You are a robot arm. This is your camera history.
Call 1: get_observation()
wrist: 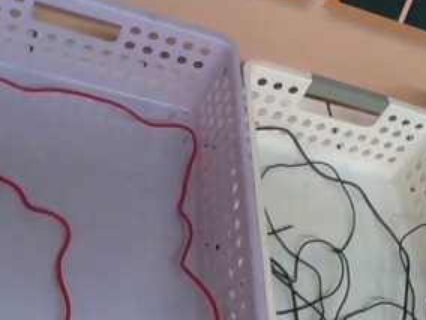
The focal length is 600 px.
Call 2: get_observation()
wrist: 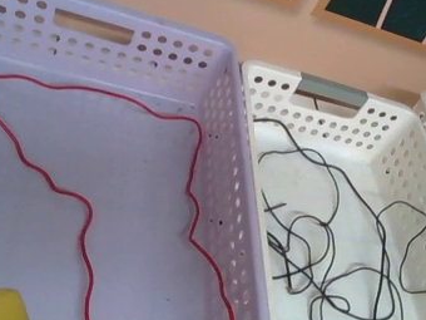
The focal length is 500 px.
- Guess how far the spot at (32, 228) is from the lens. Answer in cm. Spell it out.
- thirty-seven centimetres
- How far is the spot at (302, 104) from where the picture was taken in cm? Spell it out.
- fifty centimetres
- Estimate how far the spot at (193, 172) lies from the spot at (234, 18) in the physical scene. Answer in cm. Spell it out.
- eighteen centimetres
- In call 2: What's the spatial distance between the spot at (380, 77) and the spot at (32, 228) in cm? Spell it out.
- forty-four centimetres
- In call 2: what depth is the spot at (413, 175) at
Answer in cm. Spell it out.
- fifty centimetres
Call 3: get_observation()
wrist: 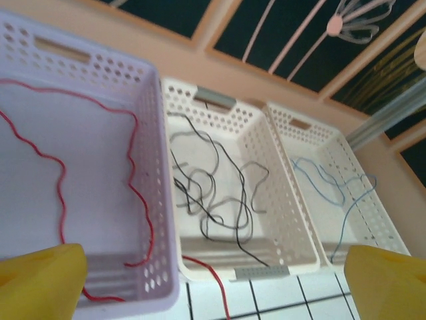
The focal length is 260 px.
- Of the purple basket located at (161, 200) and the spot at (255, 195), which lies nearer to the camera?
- the purple basket located at (161, 200)
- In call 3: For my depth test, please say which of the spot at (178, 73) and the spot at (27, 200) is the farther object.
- the spot at (178, 73)
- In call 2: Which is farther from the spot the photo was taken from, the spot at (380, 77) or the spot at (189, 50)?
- the spot at (380, 77)
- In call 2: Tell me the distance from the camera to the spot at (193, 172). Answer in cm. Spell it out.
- forty-five centimetres
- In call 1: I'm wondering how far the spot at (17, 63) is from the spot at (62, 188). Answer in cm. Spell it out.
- twelve centimetres
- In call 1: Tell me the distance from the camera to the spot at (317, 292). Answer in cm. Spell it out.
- forty-six centimetres
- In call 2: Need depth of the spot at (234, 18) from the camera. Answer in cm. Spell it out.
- fifty-two centimetres
